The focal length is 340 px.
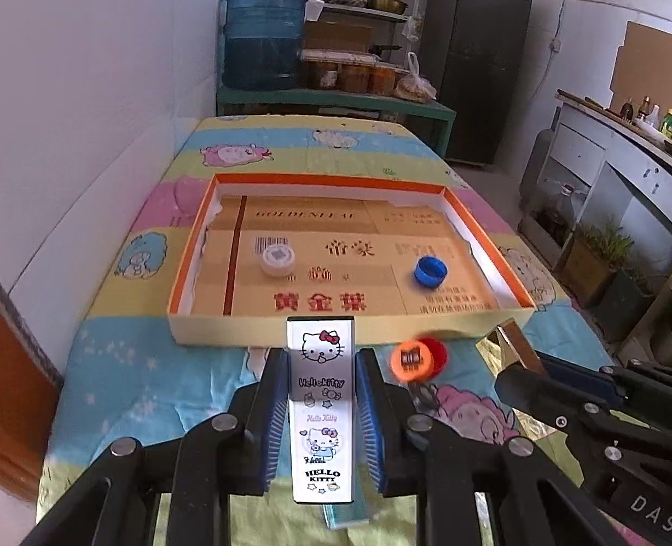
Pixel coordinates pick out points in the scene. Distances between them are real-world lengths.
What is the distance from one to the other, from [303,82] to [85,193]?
95.4 centimetres

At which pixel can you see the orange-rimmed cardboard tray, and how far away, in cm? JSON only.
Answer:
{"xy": [196, 240], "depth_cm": 29.0}

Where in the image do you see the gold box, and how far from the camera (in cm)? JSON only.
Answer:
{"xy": [514, 344], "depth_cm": 13.8}

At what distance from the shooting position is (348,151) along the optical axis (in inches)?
22.49

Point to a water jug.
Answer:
(265, 37)

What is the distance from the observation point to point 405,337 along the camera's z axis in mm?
249

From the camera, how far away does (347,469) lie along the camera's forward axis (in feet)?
0.364

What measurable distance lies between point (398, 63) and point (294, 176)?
1.994 metres

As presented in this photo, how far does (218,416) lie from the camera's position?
0.261ft

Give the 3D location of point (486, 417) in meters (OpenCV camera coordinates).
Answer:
(0.110, 0.104, 0.210)

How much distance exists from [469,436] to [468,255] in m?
0.214

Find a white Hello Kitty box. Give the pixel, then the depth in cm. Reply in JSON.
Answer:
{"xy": [320, 393], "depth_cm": 11.5}

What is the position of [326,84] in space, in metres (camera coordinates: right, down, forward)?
(-0.027, -0.623, 0.989)

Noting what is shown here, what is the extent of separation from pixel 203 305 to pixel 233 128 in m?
0.501

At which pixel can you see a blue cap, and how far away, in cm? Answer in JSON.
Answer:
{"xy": [430, 271], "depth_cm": 31.9}

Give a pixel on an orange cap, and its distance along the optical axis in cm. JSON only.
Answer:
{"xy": [410, 361], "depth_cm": 22.4}

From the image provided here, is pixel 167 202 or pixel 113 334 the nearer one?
pixel 113 334

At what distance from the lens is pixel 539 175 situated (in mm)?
1355

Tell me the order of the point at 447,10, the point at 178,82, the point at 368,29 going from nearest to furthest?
the point at 178,82 < the point at 368,29 < the point at 447,10

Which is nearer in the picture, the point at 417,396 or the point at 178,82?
the point at 417,396

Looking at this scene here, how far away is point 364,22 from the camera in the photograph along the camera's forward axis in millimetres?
1815

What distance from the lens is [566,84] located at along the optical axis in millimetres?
1495

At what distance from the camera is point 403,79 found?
3.387 feet
